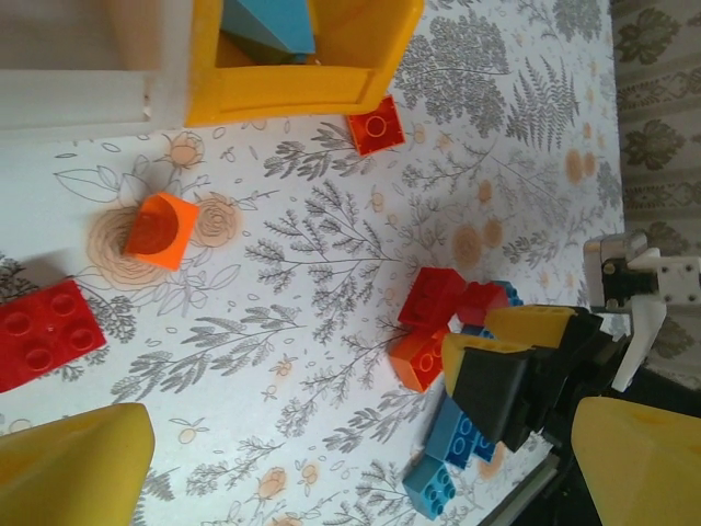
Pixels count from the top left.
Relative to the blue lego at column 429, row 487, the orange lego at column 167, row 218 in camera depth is closer.
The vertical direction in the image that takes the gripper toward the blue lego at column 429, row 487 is down.
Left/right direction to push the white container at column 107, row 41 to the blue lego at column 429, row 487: right.
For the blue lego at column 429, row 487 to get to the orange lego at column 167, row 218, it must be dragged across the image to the left.
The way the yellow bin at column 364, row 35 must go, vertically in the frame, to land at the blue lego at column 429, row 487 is down.
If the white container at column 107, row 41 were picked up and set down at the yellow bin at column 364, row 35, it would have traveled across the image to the right.
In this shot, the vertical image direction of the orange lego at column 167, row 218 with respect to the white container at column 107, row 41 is down.
